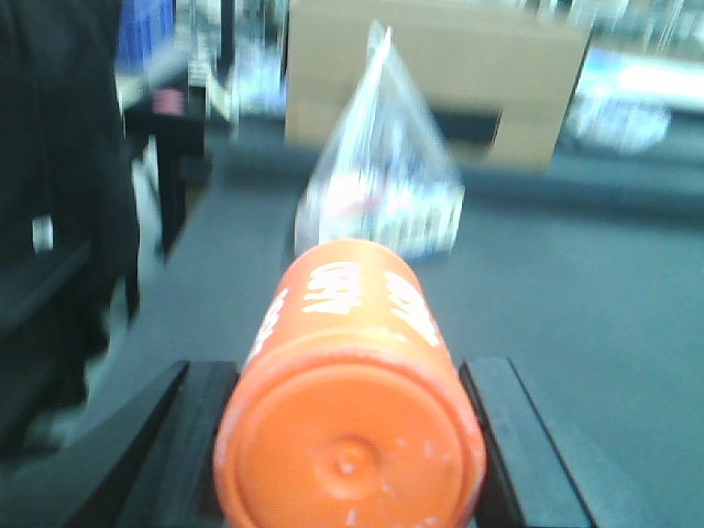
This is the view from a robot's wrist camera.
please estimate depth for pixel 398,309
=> 103 mm
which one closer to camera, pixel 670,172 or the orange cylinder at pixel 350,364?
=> the orange cylinder at pixel 350,364
